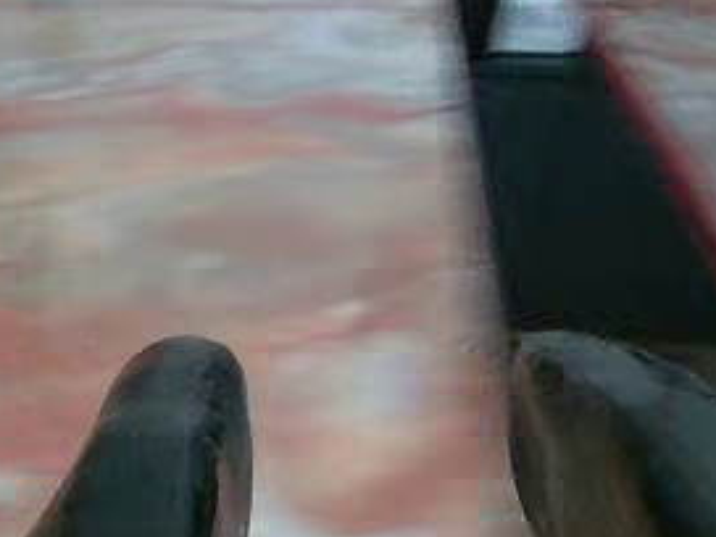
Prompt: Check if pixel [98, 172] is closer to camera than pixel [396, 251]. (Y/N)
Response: N.

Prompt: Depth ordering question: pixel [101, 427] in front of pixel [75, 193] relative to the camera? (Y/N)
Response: Y.

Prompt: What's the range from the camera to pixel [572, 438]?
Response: About 3.3 inches.

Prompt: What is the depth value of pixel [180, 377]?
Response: About 3.5 inches.

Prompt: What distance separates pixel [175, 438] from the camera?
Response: About 3.0 inches.

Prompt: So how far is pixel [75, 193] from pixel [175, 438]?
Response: About 14.9 inches.

